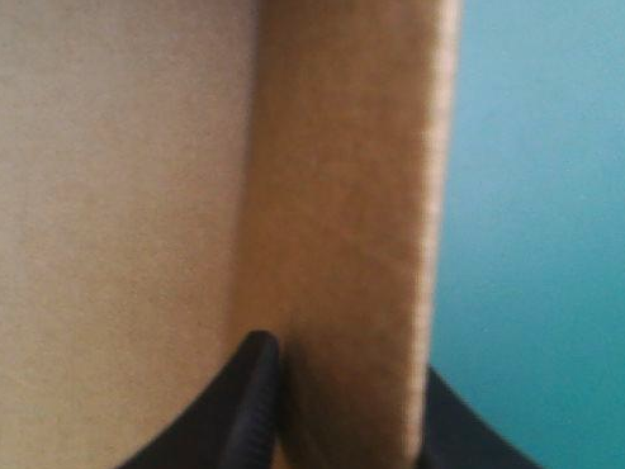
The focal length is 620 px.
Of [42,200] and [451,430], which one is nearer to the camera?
[451,430]

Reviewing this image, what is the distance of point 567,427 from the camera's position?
21.7cm

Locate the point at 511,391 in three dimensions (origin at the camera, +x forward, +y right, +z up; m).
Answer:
(0.213, 0.067, -0.052)

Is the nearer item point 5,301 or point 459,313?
point 5,301

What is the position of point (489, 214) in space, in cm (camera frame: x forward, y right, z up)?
(20.3, 5.8, 0.6)

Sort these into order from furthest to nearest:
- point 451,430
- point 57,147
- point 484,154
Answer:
1. point 484,154
2. point 57,147
3. point 451,430

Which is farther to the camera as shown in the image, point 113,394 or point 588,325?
point 588,325

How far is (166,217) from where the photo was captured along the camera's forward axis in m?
0.16

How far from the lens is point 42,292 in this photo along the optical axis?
0.515 ft

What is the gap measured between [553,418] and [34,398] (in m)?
0.16

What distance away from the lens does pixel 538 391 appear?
214 mm

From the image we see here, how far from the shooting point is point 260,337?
0.376 feet

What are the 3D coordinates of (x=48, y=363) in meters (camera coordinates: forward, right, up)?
(0.158, -0.065, -0.032)

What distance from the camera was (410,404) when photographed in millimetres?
85

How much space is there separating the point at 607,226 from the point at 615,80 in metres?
0.05

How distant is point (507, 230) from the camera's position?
205 millimetres

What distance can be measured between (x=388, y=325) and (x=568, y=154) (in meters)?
0.14

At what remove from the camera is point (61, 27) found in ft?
0.50

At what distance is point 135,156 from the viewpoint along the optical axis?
0.521ft

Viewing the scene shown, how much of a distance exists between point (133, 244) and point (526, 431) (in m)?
0.14

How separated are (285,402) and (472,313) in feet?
0.33

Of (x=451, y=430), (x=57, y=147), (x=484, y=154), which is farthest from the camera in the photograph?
(x=484, y=154)

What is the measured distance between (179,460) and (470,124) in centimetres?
15.1
